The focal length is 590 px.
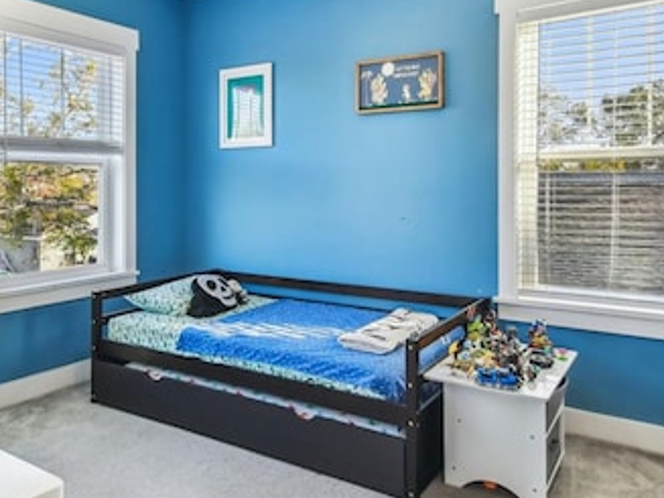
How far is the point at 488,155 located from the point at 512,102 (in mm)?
297

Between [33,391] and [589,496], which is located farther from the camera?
[33,391]

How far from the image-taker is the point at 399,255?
11.3ft

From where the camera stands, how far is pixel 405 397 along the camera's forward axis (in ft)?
7.85

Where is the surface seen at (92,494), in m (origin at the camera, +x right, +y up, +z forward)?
(-0.95, -0.95, 2.40)

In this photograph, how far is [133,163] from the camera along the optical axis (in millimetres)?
3782

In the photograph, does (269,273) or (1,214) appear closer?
(1,214)

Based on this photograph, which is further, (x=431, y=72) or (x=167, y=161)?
(x=167, y=161)

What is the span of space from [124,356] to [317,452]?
1.24 meters

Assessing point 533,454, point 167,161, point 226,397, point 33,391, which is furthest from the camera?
point 167,161

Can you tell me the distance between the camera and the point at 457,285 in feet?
10.7

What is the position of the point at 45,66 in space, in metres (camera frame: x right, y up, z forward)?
(-1.69, 1.08, 3.28)

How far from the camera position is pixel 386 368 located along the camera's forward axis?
8.28 ft

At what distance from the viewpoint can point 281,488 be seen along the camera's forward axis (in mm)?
2472

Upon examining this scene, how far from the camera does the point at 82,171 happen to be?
3584 mm

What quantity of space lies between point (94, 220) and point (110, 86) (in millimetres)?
875

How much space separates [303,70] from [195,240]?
1.49 metres

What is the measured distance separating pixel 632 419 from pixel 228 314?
207 centimetres

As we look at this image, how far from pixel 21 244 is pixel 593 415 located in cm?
312

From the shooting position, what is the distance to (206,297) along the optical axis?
3388 mm

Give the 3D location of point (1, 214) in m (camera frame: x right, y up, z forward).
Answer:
(-1.84, 0.20, 3.17)

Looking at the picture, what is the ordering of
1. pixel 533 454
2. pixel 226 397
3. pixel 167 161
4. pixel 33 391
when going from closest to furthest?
pixel 533 454, pixel 226 397, pixel 33 391, pixel 167 161

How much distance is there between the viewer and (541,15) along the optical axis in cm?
289
